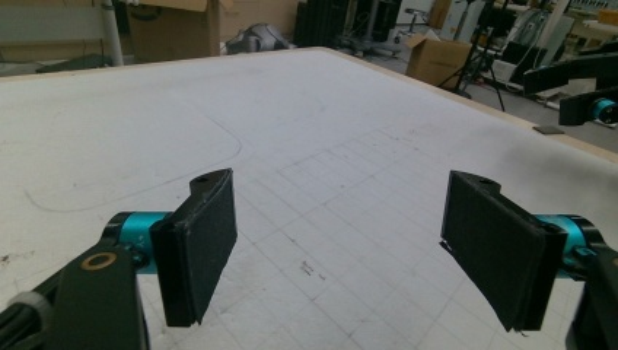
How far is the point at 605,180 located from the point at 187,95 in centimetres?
44.0

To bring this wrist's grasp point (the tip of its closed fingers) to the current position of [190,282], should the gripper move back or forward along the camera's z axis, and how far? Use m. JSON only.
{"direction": "back", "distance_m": 0.044}

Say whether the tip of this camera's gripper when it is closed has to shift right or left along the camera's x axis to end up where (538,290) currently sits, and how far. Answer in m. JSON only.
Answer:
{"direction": "right", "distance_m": 0.039}

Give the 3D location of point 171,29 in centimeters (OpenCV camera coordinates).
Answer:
(-88.3, -92.9, 201.1)

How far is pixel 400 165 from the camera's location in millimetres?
279

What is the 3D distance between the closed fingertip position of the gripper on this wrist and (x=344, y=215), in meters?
0.104

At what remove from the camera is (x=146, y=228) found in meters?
0.076

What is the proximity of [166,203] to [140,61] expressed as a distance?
91.66 inches

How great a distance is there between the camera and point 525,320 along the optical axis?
69 millimetres

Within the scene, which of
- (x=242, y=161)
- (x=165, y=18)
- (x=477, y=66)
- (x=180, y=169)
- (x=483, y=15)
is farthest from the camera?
(x=483, y=15)

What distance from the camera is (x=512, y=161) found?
32.1 centimetres

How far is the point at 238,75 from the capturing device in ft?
1.353

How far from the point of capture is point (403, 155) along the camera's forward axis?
296mm

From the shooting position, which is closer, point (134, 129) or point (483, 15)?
point (134, 129)

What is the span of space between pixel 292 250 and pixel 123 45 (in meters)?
2.443

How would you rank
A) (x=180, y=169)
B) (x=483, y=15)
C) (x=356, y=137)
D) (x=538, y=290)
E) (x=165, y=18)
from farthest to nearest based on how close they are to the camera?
1. (x=483, y=15)
2. (x=165, y=18)
3. (x=356, y=137)
4. (x=180, y=169)
5. (x=538, y=290)

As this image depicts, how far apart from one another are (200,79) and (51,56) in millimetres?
2134

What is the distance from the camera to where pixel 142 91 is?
0.330 m

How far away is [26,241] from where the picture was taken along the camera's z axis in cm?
16.1

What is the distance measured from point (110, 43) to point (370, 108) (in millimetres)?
1776

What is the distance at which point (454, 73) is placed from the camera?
2.662 meters

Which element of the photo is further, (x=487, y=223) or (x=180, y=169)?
(x=180, y=169)

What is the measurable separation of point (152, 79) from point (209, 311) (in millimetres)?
305

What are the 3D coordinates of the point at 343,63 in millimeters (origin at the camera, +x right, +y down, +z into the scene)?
(58, -189, 536)

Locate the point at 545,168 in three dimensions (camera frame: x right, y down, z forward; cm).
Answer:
(24.1, -0.7, 32.0)

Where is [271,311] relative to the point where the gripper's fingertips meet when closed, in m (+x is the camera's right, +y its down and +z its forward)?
(-0.027, 0.057, 0.036)
